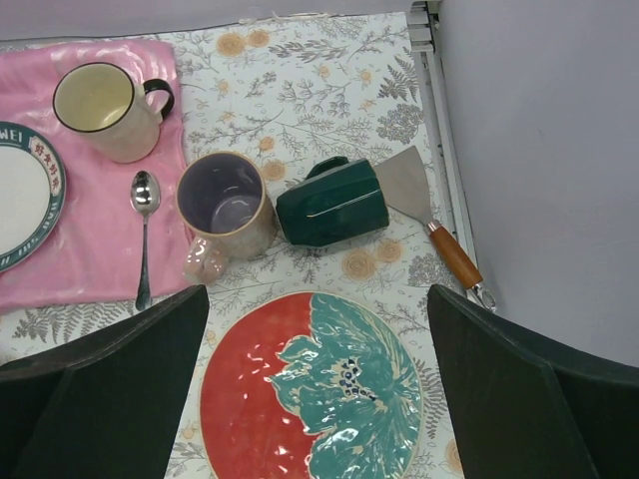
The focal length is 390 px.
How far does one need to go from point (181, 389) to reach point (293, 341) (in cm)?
28.3

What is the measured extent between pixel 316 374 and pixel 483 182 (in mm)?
296

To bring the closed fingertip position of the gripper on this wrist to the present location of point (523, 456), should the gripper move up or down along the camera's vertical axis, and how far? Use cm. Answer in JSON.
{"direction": "down", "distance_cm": 2.4}

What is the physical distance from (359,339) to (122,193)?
34.0cm

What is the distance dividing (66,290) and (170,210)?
5.84 inches

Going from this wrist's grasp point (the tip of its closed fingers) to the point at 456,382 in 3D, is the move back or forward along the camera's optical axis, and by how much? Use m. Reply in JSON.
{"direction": "back", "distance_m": 0.033}

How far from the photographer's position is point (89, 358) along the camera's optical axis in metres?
0.08

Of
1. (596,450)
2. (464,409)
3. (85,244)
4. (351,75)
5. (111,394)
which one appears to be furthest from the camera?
(351,75)

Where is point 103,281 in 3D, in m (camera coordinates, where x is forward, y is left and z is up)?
(0.455, 0.253, -0.044)

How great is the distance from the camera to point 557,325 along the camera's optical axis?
34.7cm

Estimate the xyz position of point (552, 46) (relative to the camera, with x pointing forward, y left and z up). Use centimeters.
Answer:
(32.3, -19.4, 16.5)

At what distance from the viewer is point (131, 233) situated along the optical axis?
0.47 metres

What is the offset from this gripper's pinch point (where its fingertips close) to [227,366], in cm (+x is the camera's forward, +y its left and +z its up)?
(23.3, 8.9, -10.1)

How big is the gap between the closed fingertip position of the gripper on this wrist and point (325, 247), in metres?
0.33

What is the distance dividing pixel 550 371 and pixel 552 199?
320 millimetres

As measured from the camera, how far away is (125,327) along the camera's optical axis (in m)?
0.10

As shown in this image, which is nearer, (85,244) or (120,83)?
(120,83)

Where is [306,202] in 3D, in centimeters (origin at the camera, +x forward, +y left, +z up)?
(41.2, 1.5, 4.4)

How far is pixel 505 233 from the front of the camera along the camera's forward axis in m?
0.43

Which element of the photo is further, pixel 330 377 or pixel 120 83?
pixel 120 83

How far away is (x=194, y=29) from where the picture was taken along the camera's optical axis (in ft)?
1.82

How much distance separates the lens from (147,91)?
440 millimetres

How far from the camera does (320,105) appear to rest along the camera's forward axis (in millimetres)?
521

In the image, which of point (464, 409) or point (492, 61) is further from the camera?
point (492, 61)

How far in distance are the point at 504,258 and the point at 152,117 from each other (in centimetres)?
44.4

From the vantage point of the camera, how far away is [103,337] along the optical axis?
9.1 centimetres

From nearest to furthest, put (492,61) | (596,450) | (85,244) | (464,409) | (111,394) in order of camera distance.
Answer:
(596,450)
(111,394)
(464,409)
(492,61)
(85,244)
